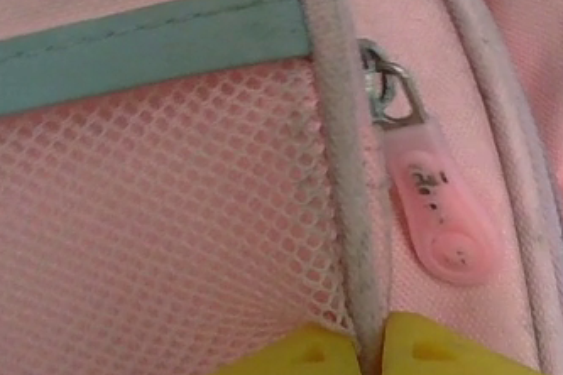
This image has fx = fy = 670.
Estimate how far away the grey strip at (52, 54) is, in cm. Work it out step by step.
Physical size ≈ 1.1 cm
Opposite edges: (47, 30), (62, 100)
Size in the image = √((62 − 47)² + (100 − 30)²) = 72 px
Depth = focal length × physical size ÷ size in the image = 670 × 1.1 ÷ 72 = 10.2 cm
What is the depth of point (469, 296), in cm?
10.2
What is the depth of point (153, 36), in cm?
9.6
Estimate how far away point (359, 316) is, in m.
0.088
